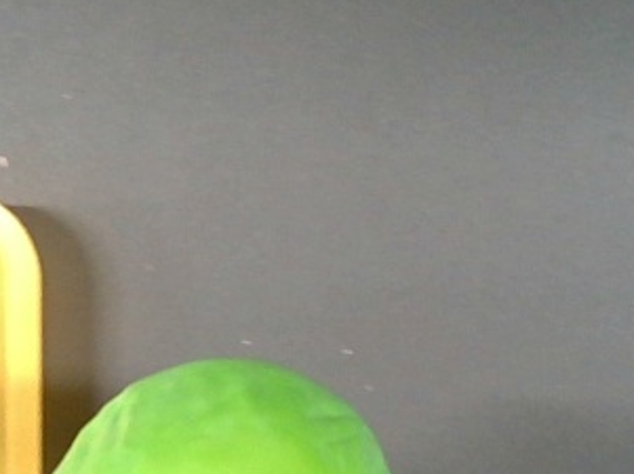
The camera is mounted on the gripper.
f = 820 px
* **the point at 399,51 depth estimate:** 33.6 centimeters.
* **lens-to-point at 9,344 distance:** 32.4 centimeters.
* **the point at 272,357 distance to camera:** 34.0 centimeters.
